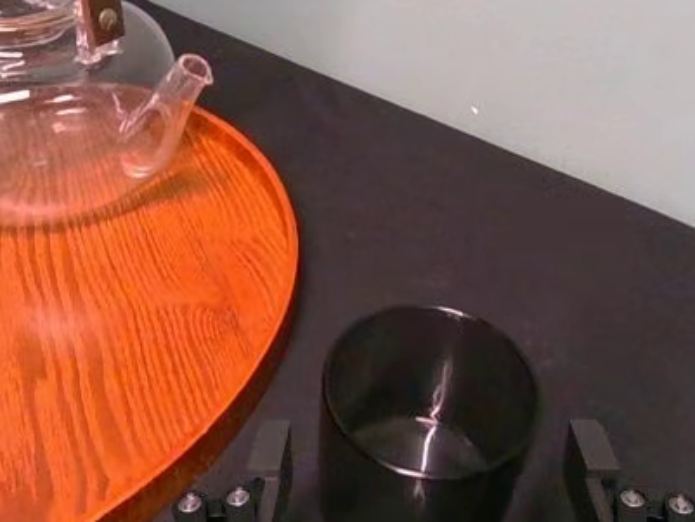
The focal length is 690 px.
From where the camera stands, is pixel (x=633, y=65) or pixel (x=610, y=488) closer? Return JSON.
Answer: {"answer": "pixel (x=610, y=488)"}
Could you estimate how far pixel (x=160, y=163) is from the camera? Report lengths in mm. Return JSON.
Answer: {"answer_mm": 329}
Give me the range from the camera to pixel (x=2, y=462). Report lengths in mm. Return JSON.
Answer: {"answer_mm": 236}
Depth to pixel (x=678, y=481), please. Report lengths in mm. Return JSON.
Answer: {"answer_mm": 243}
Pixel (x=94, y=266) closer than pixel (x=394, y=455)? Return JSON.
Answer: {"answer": false}
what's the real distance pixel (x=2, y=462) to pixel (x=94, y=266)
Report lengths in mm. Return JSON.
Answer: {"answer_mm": 101}
